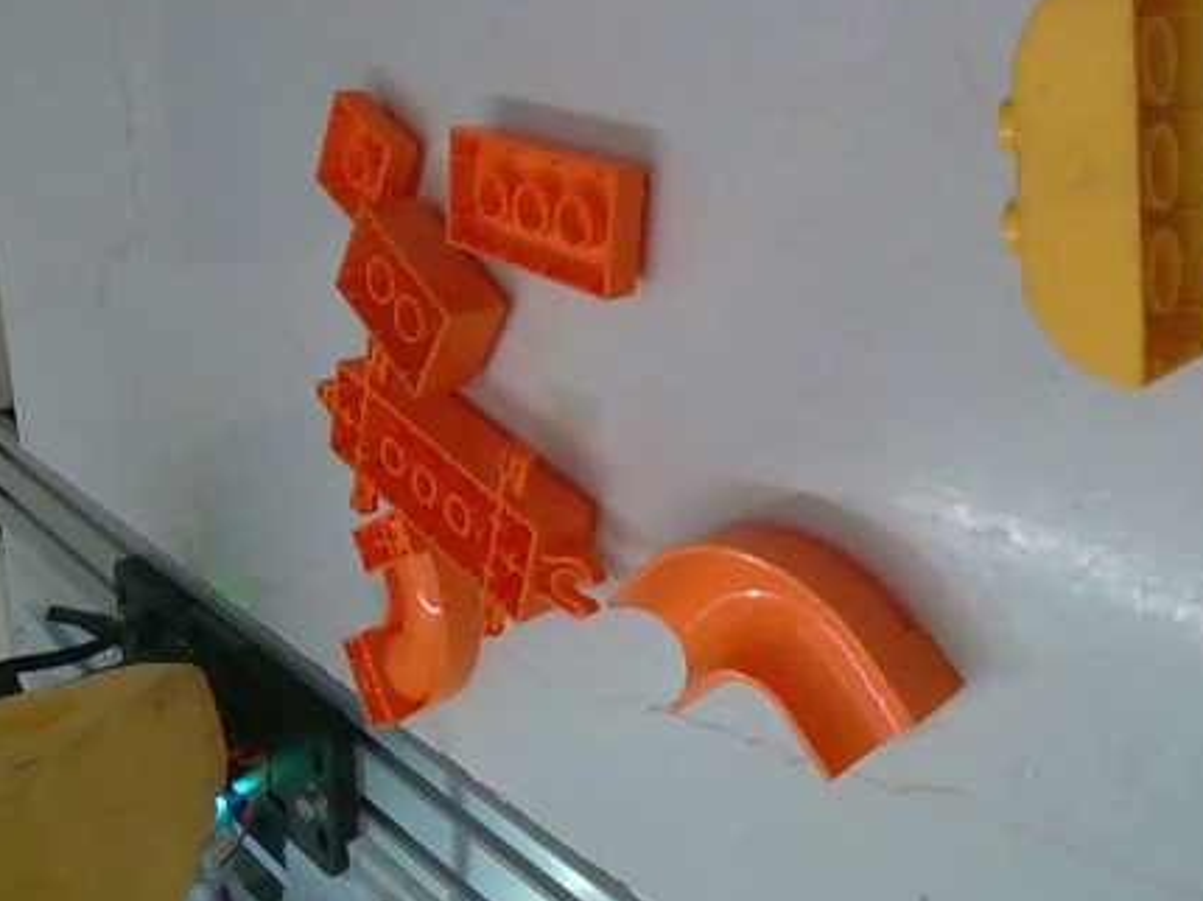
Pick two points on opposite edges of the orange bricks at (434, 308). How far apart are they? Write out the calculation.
Physical size ~ 5.6 cm
Edges: (361, 205), (479, 371)
Size in the image = sqrt((479 - 361)**2 + (371 - 205)**2) = 204 px
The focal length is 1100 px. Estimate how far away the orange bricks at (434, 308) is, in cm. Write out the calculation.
Distance from the camera = focal length * physical size / size in the image = 1100 * 5.6 / 204 = 30.2 cm
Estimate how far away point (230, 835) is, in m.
0.492
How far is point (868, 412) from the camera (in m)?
0.232
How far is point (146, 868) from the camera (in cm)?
8.5
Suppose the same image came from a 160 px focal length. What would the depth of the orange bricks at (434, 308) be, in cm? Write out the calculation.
Distance from the camera = focal length * physical size / size in the image = 160 * 5.6 / 204 = 4.4 cm
